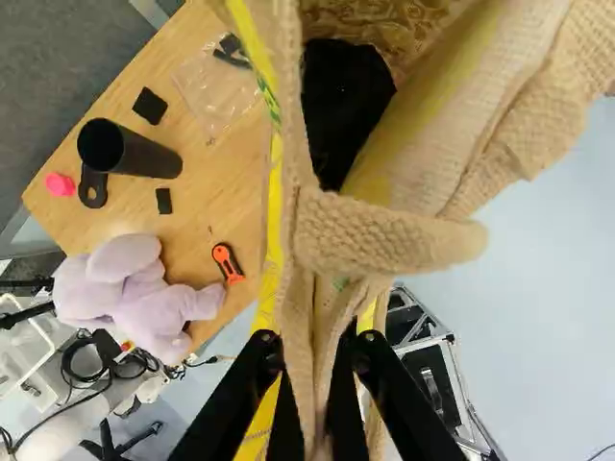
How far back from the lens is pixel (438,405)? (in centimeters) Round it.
74 cm
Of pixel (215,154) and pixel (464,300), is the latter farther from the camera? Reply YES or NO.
YES
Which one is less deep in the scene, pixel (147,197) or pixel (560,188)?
Pixel (147,197)
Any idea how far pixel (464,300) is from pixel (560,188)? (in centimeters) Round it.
73 cm
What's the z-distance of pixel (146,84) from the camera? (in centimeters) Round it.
51 cm
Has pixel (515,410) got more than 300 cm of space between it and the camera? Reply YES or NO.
NO
